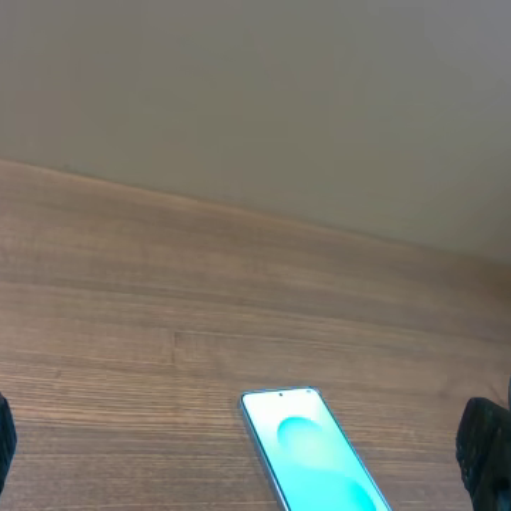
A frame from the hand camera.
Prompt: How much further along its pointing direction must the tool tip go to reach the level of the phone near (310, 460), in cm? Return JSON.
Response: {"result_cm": 14.5}

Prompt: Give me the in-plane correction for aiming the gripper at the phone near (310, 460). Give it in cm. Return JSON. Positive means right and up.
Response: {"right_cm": 4.5, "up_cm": -18.5}

